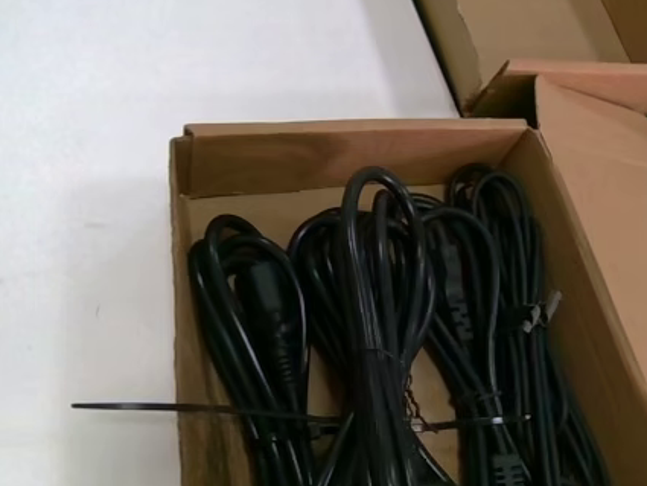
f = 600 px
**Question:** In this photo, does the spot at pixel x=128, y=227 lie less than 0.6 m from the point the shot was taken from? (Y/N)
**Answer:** Y.

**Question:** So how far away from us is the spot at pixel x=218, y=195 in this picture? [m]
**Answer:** About 0.306 m.

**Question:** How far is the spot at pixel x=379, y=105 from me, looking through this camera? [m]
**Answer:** It's about 0.368 m away.

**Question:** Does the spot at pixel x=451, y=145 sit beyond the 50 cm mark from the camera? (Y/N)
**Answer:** N.

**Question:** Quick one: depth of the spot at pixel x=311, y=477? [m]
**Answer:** 0.241 m or so.

